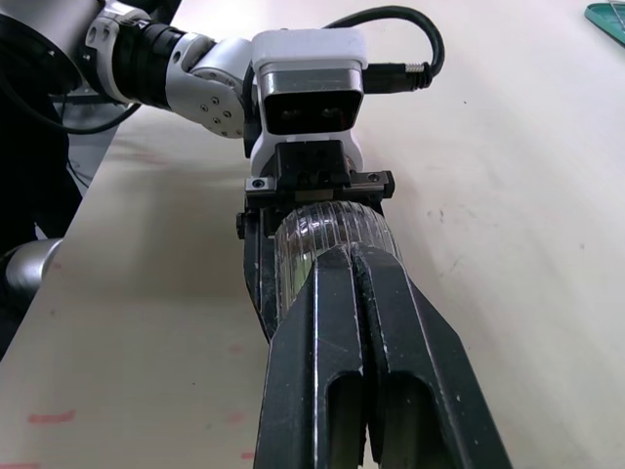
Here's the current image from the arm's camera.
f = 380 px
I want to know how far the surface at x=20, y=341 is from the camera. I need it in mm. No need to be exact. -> approx. 204 mm
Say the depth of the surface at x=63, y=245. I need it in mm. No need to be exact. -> approx. 249 mm
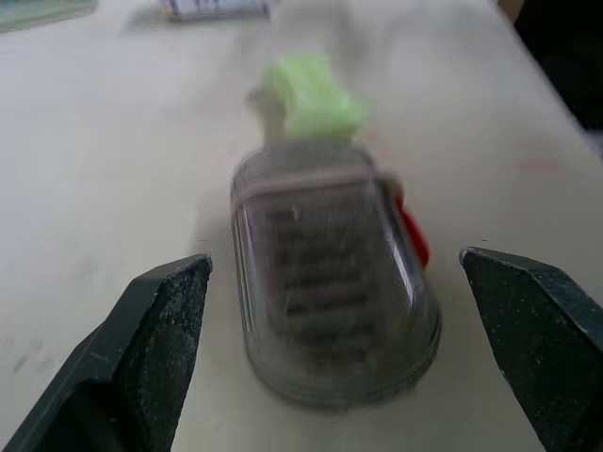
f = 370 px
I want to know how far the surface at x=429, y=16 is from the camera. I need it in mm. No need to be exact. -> approx. 347 mm
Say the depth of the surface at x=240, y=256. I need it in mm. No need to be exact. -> approx. 134 mm
